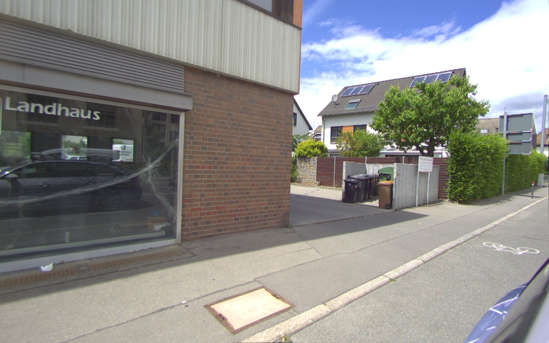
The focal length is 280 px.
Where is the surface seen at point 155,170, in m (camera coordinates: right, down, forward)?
(-1.88, 0.04, 4.64)

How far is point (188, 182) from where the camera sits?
5.02 metres

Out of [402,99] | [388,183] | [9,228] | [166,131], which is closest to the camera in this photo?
[166,131]

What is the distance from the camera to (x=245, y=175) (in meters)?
5.77

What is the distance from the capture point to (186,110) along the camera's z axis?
4902 mm

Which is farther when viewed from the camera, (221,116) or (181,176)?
(221,116)

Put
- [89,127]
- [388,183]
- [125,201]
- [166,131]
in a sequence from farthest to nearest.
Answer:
[89,127] → [388,183] → [125,201] → [166,131]

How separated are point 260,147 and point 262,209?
127 cm

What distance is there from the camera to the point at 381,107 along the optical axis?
15.8m

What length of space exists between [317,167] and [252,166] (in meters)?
13.3

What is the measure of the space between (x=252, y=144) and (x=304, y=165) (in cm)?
1403

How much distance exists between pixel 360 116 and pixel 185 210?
2604 centimetres

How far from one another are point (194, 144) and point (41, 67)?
230cm

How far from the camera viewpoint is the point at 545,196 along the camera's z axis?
53.1ft

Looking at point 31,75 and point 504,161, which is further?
point 504,161

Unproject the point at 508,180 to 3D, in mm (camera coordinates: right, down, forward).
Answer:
(14346, 701, 17105)

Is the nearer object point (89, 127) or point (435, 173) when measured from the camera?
point (435, 173)

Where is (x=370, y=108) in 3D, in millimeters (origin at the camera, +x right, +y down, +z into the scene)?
(9488, -5438, 27004)

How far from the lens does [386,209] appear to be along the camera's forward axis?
9.79 metres

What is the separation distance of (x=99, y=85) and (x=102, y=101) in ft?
1.47

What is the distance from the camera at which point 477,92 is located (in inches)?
534

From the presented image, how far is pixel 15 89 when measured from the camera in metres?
3.54

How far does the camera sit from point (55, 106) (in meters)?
3.84
